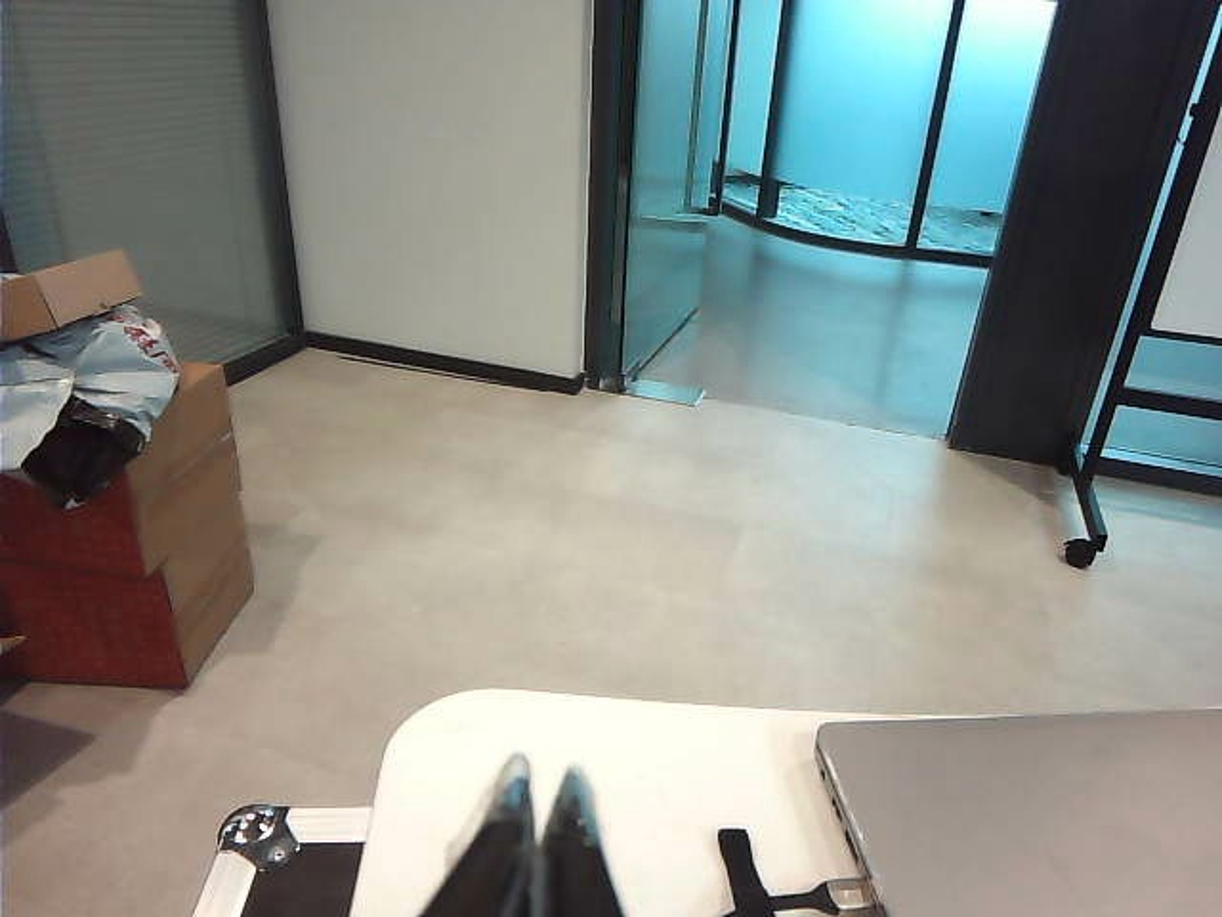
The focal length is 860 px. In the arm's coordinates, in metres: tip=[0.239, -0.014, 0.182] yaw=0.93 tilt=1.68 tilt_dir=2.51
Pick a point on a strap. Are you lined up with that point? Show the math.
Strap: at (743, 870)
Going straight down, the gripper lands: below the picture
Error right in the picture ≈ 0.062 m
Error up in the picture ≈ 0.196 m
Picture right, in the arm's axes = (cos(yaw), sin(yaw)) = (cos(0.93), sin(0.93)) = (0.598, 0.802)
Picture up, in the arm's axes = (-sin(yaw), cos(yaw)) = (-0.802, 0.598)
Move = error right * picture right + error up * picture up = 0.062 * (0.598, 0.802) + 0.196 * (-0.802, 0.598) = (-0.120, 0.167) m
Goal = tip + move = (0.239, -0.014) + (-0.120, 0.167) = (0.119, 0.153) m
Distance to move = sqrt((-0.120)^2 + 0.167^2) = 0.206 m
Lined up (within 0.02 m)? 0.206 >= 0.02, so no
